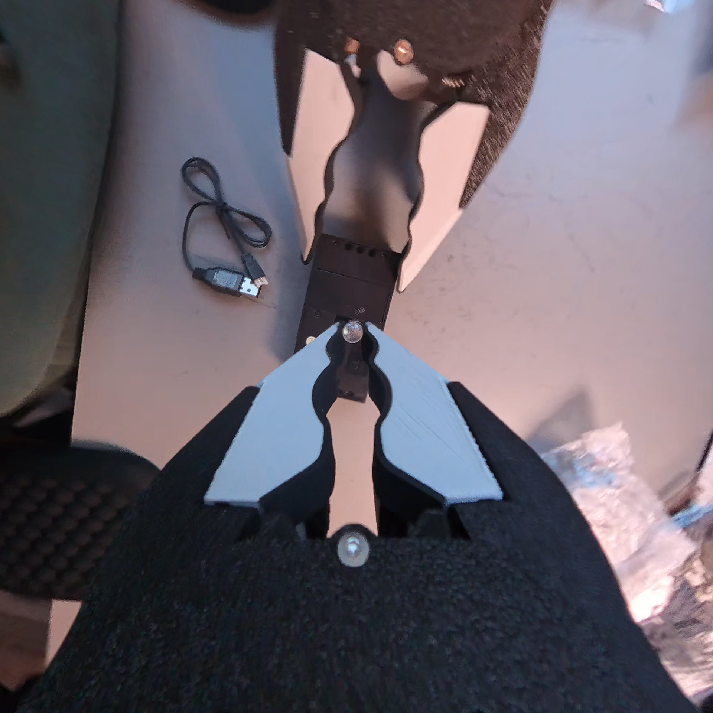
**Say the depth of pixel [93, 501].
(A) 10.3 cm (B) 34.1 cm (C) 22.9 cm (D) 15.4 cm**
C

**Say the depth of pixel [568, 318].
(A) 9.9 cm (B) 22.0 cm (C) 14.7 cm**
B

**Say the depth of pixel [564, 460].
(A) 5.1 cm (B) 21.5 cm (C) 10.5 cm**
B

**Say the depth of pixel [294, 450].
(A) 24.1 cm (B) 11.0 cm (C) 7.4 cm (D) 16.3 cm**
C

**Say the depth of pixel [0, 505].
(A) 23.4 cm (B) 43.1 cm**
A

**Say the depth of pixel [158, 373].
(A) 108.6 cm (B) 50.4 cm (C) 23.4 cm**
C

